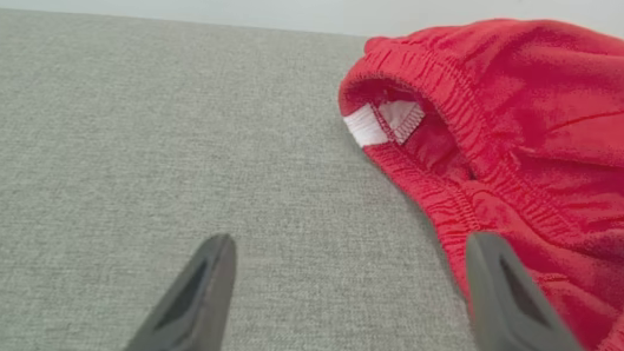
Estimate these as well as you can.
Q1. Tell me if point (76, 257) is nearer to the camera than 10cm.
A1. nope

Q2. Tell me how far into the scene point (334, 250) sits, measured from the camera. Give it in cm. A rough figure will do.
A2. around 22cm

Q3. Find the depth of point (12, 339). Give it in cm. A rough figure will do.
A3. around 18cm

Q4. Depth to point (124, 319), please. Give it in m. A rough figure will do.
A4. around 0.18m

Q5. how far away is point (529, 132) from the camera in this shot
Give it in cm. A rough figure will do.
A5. around 24cm

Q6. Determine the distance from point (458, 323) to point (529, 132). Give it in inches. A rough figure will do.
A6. around 4in

